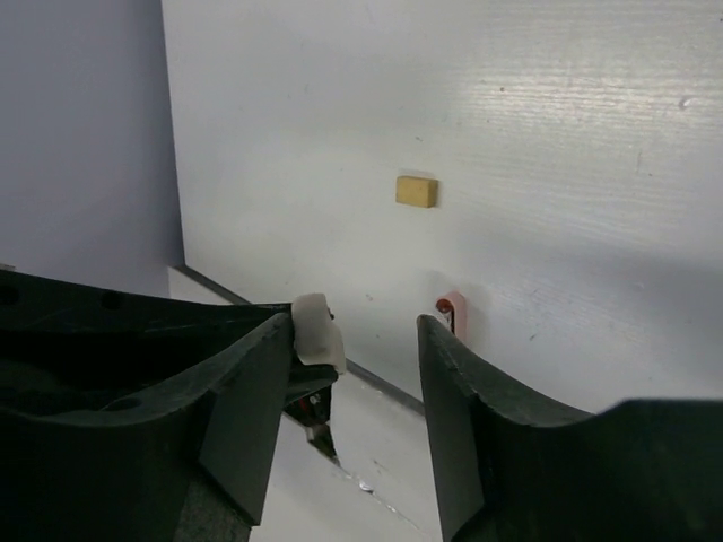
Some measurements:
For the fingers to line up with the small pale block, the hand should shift 40 millimeters right.
